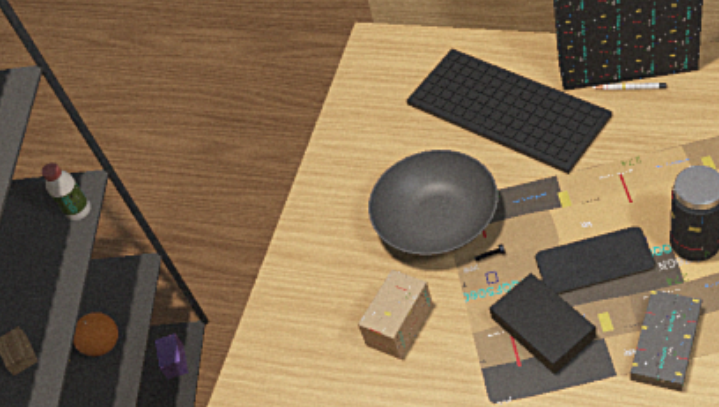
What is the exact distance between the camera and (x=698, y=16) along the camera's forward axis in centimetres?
154.1

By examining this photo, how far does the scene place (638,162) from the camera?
1.547 meters

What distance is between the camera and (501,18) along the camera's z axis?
188.2 cm

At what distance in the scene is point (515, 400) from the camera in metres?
1.360

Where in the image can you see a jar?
(698,214)

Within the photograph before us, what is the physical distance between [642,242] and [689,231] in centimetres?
9.4

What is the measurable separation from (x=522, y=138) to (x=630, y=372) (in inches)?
16.43

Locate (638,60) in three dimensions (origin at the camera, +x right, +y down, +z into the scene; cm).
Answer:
(42.8, -21.9, 161.1)

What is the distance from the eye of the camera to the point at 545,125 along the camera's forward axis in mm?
1605

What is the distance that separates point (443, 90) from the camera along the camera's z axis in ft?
5.560

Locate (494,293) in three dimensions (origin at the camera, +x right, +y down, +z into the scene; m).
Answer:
(0.187, 0.125, 1.464)

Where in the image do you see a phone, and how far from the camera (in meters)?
(594, 259), 1.453 meters

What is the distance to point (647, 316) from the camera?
53.75 inches

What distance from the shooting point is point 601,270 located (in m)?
1.440

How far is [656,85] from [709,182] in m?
0.321
